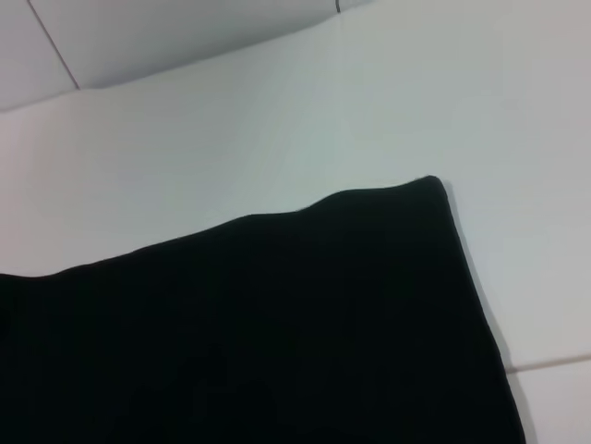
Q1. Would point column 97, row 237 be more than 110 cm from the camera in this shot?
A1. no

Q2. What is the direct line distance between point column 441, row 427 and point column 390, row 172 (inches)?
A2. The distance is about 8.6 in.

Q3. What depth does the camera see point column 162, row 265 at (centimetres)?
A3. Roughly 43.0 cm from the viewpoint.

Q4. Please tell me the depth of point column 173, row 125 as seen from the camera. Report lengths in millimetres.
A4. Looks like 628 mm.

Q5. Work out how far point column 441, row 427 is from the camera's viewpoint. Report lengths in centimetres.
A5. Around 27.2 cm.

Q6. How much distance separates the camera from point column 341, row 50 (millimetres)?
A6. Approximately 642 mm.

